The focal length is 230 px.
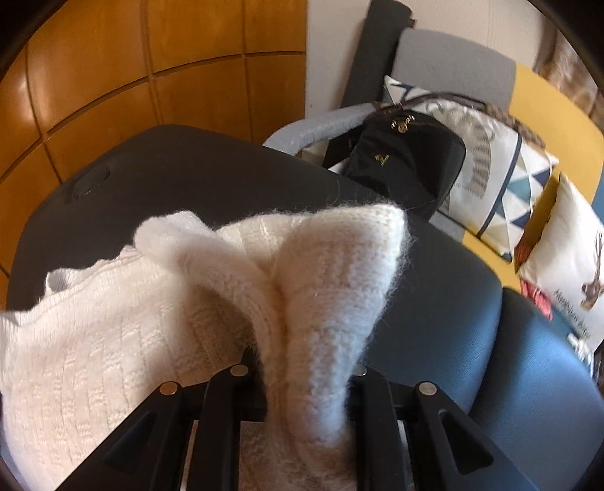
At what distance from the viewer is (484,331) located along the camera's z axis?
0.140 metres

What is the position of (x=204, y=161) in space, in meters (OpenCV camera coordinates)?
(-0.135, -0.146, 0.292)

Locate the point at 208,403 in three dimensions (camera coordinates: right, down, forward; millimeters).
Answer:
(-29, 46, 61)

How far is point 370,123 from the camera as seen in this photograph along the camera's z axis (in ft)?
1.638

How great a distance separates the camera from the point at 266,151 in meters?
0.304

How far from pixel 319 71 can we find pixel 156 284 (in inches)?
48.25

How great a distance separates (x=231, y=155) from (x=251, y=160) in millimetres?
41

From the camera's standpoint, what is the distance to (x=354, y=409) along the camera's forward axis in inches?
2.70

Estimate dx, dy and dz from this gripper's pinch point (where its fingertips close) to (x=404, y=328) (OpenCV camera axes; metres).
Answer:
(0.073, 0.010, 0.017)

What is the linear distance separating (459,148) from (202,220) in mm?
491

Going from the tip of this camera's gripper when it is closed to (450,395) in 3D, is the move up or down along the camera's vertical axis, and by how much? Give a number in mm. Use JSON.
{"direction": "down", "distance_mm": 53}

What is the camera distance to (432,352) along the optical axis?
0.134 meters

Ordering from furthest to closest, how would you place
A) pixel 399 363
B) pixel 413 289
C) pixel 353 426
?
pixel 413 289
pixel 399 363
pixel 353 426

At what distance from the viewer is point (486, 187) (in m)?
0.397

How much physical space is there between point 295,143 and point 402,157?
0.243 meters

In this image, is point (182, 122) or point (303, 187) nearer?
point (303, 187)

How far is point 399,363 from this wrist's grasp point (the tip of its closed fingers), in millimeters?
71

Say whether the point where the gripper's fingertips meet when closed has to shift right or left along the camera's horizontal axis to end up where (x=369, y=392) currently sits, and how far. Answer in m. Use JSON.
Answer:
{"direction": "right", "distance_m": 0.023}

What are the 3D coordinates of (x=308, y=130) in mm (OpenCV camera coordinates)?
(21, -272, 420)

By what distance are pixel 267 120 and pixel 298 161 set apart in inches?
34.06

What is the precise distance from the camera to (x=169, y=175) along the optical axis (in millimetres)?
273

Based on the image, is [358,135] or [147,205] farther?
[358,135]

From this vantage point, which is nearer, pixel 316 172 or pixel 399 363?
pixel 399 363

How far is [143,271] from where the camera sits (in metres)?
0.159

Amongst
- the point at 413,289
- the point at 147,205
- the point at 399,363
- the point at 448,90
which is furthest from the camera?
the point at 448,90

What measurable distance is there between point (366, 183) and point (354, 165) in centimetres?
6.8

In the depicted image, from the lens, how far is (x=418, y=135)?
40.1cm
